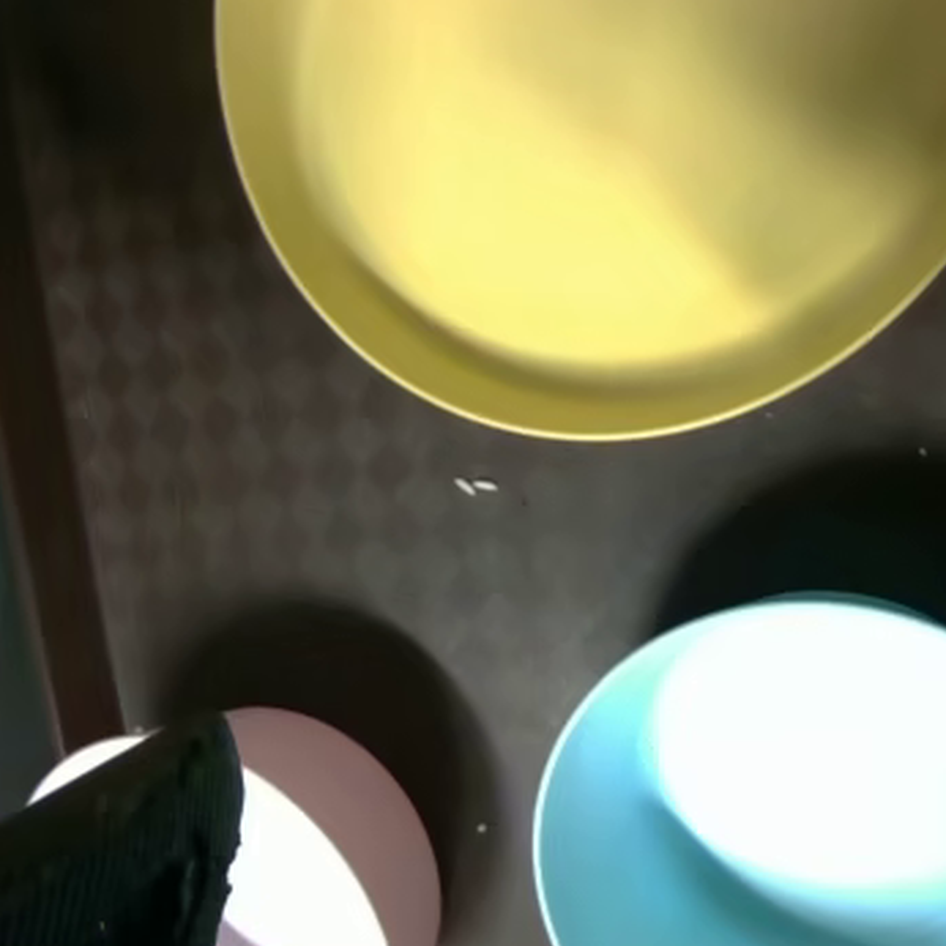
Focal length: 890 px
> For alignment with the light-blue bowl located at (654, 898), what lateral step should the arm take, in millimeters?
12 millimeters to the right
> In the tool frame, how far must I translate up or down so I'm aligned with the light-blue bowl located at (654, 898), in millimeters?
111 millimeters down
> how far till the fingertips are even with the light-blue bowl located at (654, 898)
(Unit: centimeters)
7.9 centimeters
